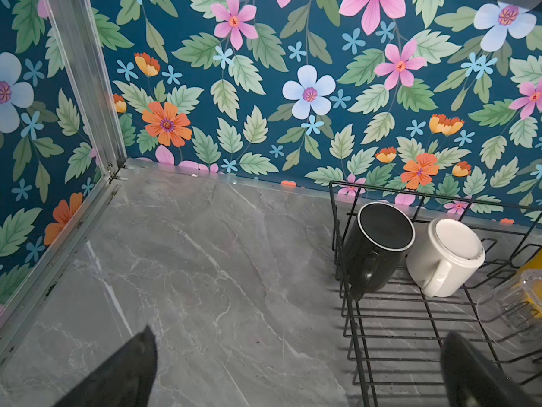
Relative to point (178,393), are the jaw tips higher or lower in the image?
Higher.
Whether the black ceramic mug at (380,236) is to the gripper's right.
Yes.
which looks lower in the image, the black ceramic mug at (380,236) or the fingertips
The fingertips.
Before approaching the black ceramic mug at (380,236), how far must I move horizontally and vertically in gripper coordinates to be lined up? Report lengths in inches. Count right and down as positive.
4.3, 5.4
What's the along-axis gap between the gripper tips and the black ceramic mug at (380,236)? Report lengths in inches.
9.6
